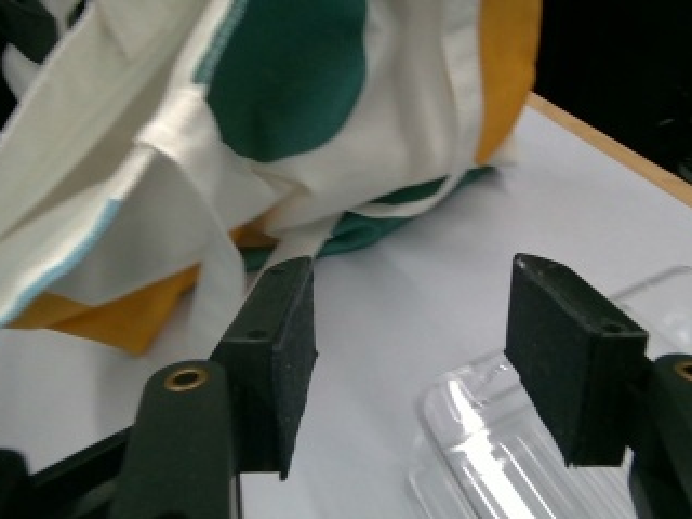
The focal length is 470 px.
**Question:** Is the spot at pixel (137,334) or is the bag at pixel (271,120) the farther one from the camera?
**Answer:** The spot at pixel (137,334) is further.

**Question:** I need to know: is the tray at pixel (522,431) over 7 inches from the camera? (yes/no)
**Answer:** Yes.

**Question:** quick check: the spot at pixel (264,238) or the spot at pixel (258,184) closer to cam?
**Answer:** It looks like the spot at pixel (258,184) is nearer.

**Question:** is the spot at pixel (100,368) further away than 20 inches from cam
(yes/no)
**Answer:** No.

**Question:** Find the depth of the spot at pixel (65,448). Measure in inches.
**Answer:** Estimated at 9.5 inches.

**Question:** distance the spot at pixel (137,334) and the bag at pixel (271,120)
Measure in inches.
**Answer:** Just about 5.7 inches.

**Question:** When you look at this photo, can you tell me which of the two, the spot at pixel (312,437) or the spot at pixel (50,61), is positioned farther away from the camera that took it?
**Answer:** It would be the spot at pixel (312,437).

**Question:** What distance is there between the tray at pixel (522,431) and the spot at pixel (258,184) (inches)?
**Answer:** About 7.4 inches.

